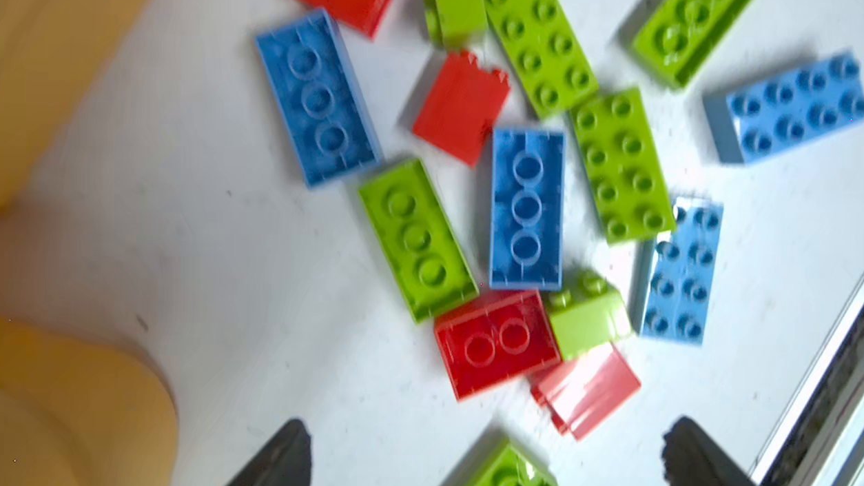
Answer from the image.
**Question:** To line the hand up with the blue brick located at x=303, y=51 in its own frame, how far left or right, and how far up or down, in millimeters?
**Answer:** left: 75 millimeters and up: 43 millimeters

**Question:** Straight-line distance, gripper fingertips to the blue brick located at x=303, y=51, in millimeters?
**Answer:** 163 millimeters

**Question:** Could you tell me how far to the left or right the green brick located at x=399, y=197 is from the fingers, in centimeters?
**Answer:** left: 3.7 centimeters

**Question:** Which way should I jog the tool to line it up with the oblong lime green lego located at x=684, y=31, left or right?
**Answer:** right

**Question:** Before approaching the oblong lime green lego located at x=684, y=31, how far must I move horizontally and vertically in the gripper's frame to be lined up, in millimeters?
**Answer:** right: 94 millimeters and up: 47 millimeters

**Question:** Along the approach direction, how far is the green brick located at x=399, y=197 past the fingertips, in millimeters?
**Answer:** 123 millimeters

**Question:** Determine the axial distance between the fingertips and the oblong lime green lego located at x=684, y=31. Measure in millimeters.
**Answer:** 156 millimeters

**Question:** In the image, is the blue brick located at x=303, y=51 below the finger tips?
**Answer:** no

